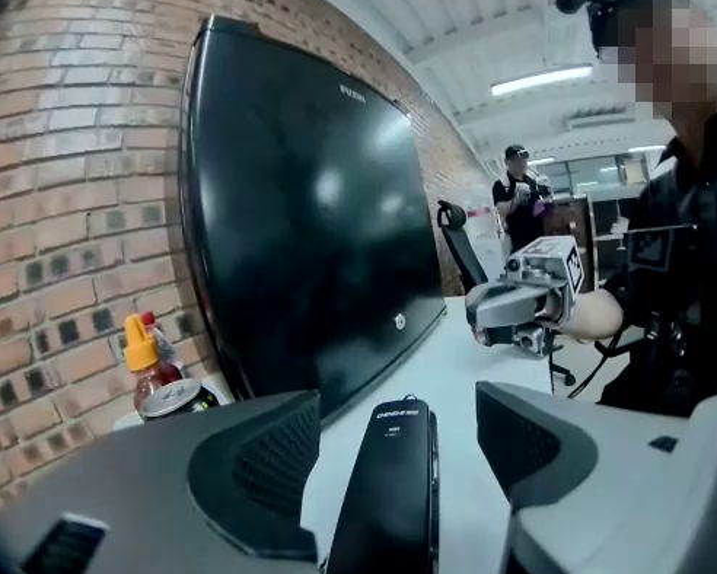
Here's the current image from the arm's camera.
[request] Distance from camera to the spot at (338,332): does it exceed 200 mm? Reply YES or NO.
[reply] YES.
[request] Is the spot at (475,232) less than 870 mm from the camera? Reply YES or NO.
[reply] NO.
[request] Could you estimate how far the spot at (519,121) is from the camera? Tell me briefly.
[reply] The depth is 2531 mm.
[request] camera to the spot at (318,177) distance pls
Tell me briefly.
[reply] Roughly 232 mm from the viewpoint.
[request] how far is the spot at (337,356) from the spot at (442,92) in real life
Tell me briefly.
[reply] Looks like 3397 mm.
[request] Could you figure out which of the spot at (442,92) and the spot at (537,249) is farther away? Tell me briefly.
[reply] Probably the spot at (442,92).
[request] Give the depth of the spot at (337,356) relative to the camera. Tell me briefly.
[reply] It's 239 mm away.
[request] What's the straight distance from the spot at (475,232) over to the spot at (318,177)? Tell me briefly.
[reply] Around 1600 mm, point to point.
